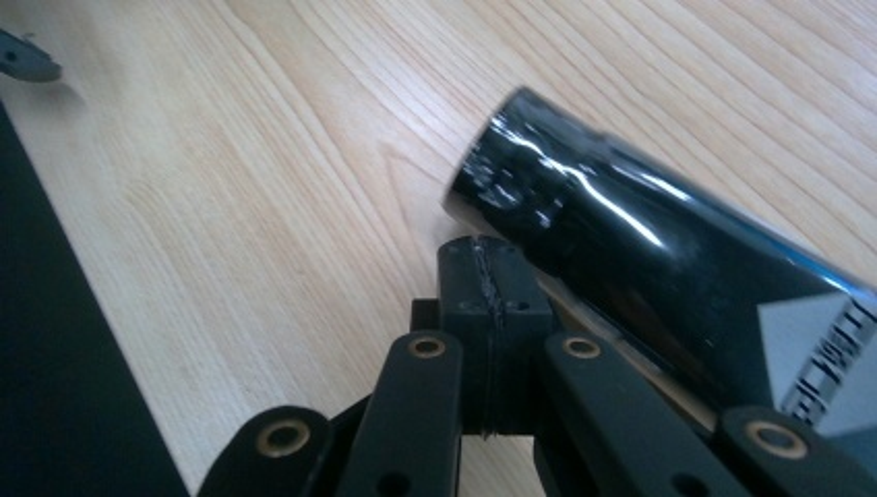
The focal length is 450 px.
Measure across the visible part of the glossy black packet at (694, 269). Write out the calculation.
Real size ≈ 4.0 cm
Opposite edges: (645, 354), (731, 208)
Apparent size = √((731 − 645)² + (354 − 208)²) = 169 px
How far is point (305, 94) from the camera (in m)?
0.15
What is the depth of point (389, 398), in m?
0.06
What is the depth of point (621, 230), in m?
0.10
